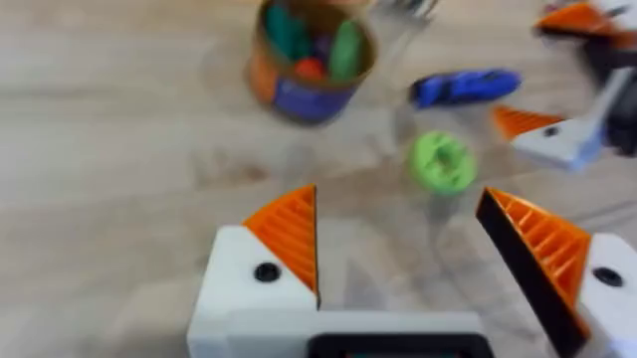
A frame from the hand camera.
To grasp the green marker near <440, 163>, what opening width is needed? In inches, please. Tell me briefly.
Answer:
3.5 in
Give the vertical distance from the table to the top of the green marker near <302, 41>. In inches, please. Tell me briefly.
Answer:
It reaches 3.2 in.
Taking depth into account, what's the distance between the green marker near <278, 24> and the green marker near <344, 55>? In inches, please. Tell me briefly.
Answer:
About 3.2 in.
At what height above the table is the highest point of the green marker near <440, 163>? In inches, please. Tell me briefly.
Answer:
Its top is 0.9 in up.
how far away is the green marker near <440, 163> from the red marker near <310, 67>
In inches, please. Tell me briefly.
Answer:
8.4 in or so.
